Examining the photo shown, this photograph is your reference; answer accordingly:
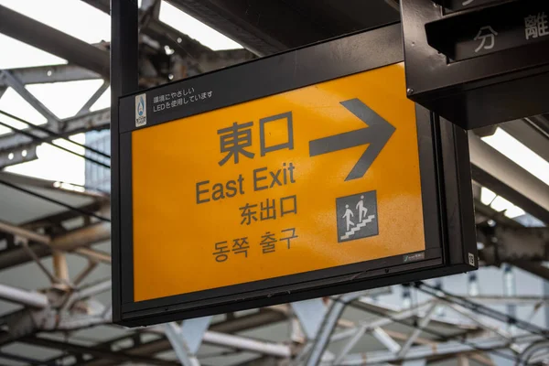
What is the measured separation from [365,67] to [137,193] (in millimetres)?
1259

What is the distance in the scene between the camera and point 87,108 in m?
9.34

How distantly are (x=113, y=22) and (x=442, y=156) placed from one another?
214 centimetres

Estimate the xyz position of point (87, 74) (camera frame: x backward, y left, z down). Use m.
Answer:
(-9.21, 1.66, -0.96)

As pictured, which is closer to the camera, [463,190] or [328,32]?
[463,190]

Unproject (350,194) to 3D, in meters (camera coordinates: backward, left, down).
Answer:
(-4.13, -0.30, 0.05)

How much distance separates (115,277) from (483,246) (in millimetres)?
8445

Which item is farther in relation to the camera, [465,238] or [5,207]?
[5,207]

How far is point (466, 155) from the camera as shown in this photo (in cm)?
403

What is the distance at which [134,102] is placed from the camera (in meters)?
4.96

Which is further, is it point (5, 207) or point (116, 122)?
point (5, 207)

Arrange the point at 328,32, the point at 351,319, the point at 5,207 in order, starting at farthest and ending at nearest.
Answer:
the point at 351,319 > the point at 5,207 > the point at 328,32

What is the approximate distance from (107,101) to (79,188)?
10.0 ft

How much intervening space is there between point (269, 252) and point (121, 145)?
1058mm

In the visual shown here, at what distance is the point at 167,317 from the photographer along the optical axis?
4.64 metres

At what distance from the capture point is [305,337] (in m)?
17.0

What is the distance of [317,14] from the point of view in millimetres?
5547

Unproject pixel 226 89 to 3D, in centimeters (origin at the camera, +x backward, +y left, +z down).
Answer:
(-466, 22, -42)

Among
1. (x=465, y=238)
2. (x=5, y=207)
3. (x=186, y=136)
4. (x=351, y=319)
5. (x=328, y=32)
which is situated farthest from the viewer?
(x=351, y=319)

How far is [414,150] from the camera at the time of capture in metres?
4.06

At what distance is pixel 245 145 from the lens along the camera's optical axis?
4.48 meters

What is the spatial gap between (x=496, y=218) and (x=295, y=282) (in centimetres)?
826

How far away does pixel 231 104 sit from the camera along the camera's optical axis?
15.1 ft
